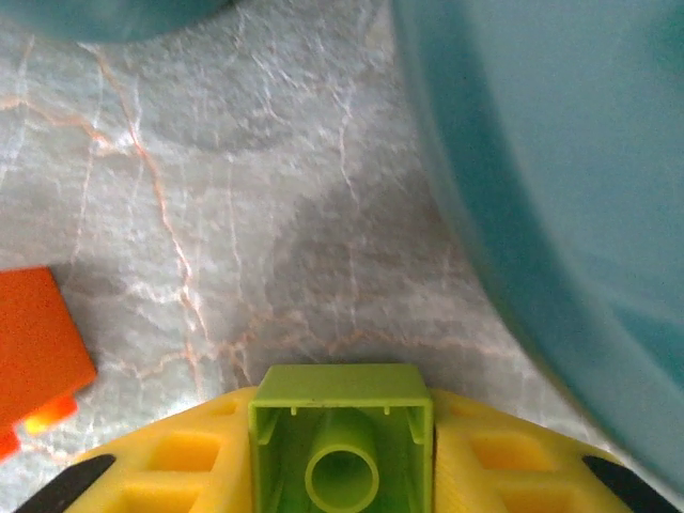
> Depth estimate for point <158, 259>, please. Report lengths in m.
roughly 0.095 meters
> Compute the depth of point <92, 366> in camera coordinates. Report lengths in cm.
roughly 9.6 centimeters
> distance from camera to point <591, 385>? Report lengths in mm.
roughly 89 millimeters
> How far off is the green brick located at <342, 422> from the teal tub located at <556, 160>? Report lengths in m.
roughly 0.069 meters
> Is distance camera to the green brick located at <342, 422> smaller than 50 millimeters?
nope
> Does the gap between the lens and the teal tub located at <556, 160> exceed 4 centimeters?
yep
